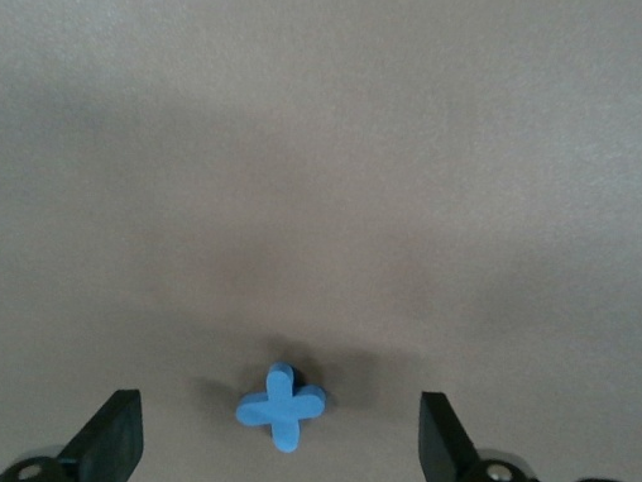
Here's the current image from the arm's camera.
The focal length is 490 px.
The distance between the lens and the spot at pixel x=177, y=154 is 6.3 in.
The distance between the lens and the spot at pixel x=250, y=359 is 6.7 in.
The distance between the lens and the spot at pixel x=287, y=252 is 6.4 in.
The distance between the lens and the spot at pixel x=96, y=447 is 4.7 in.
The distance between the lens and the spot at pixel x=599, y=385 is 6.6 in.
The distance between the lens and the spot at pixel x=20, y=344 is 6.8 in.
